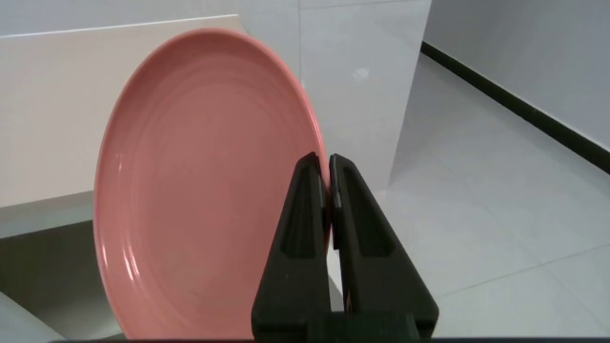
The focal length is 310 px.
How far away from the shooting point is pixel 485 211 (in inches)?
47.01

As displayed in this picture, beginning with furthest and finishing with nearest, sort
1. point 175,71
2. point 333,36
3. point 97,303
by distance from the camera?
point 333,36, point 97,303, point 175,71

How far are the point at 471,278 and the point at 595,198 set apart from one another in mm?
700

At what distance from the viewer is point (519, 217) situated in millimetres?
1168

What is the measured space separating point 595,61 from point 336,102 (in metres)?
1.092

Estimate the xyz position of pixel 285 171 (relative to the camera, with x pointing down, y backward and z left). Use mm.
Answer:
(0, -142, 7)

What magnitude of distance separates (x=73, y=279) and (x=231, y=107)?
698 mm

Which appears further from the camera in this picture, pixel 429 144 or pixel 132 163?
pixel 429 144

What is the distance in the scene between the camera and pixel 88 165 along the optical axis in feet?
1.152

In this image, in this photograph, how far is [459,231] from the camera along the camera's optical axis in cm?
113.6

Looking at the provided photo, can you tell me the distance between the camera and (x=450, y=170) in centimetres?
134.4

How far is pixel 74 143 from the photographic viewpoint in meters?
0.382

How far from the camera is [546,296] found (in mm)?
973

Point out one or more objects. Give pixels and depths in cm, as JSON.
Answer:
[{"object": "pink plate", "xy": [206, 181], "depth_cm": 16.8}]

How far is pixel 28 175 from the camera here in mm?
342

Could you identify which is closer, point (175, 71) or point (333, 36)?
point (175, 71)

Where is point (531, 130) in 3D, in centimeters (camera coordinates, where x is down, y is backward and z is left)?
(-21.0, -150.7, -113.9)

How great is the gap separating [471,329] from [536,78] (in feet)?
4.067
